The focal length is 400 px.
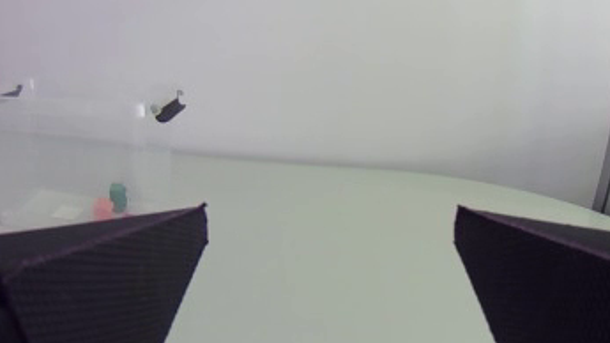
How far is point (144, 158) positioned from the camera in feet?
1.41

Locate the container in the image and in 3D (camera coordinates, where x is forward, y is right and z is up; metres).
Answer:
(71, 144), at (0.392, -0.259, 0.022)

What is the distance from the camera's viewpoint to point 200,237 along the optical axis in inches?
3.97

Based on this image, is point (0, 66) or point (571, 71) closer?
point (571, 71)

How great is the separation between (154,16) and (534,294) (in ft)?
2.73

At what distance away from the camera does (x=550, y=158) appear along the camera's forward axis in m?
0.81

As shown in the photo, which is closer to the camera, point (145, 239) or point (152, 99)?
point (145, 239)

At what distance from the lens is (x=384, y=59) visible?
75.3cm

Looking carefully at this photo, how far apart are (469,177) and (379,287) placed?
19.79 inches

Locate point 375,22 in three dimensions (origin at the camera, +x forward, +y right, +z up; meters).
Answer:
(0.729, 0.135, 0.287)

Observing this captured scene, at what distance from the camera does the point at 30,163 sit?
1.346 ft

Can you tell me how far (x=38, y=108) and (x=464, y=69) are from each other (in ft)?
2.43

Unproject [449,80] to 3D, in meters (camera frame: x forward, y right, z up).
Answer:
(0.761, 0.293, 0.180)

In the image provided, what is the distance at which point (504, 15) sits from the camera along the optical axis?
2.319 feet

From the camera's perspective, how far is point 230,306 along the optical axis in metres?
0.38

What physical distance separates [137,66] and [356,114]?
0.47 meters

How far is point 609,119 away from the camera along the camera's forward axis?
76.9 centimetres

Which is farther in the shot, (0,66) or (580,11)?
(0,66)
